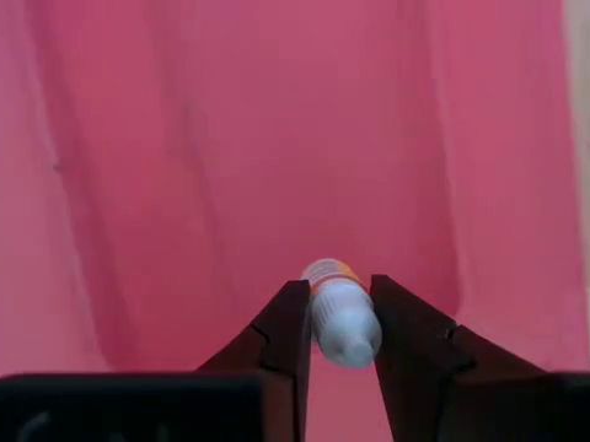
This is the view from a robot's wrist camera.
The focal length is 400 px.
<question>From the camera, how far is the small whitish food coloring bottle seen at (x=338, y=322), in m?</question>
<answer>Looks like 0.084 m.</answer>
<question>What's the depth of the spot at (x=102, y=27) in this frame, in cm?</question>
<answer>16.8 cm.</answer>
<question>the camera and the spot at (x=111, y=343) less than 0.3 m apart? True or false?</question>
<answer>True</answer>
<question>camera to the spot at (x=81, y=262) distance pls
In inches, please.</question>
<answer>The spot at (x=81, y=262) sits about 7.0 in away.</answer>
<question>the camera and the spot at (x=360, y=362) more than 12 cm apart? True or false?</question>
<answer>False</answer>
